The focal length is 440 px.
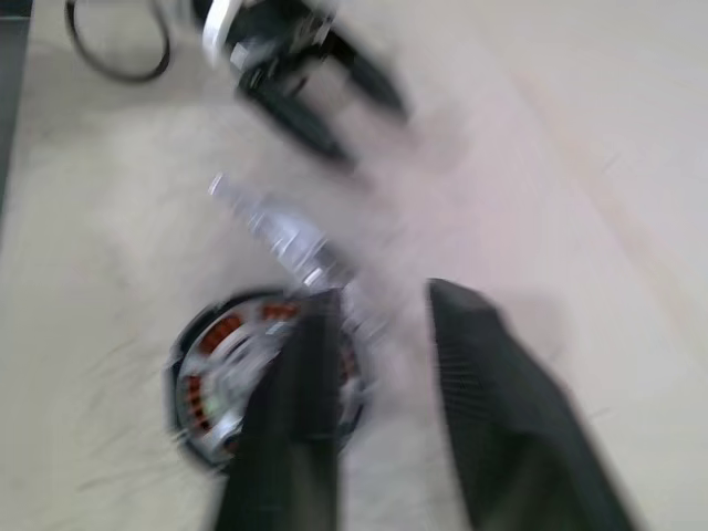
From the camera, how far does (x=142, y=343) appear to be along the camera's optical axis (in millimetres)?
228

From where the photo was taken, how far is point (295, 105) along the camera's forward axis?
0.866 ft

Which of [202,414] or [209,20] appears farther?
[209,20]

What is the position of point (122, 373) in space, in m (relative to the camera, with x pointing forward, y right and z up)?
(0.219, -0.114, -0.055)

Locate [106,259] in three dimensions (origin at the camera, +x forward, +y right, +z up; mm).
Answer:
(250, -139, 3)

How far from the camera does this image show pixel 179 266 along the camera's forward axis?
25.4cm

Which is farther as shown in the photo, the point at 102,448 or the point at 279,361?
the point at 102,448

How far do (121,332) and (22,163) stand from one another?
0.143 m

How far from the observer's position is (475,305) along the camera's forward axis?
0.268ft

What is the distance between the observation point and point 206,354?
21.1 centimetres

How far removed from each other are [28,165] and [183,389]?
0.628ft

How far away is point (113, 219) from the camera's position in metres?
0.265

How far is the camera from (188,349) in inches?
8.30

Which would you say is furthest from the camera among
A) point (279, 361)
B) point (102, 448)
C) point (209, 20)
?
point (209, 20)

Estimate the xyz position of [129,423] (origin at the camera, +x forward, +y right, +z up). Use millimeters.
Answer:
(208, -105, -76)

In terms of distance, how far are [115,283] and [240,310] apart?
0.263 feet

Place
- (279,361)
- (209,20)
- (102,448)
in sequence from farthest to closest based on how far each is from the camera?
(209,20), (102,448), (279,361)

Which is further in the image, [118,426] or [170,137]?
[170,137]

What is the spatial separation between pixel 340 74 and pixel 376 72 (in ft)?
0.189

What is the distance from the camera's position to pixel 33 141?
0.941ft

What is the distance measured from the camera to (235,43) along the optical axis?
258 mm

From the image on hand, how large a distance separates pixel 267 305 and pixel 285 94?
133mm

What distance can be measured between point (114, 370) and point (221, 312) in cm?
6.2
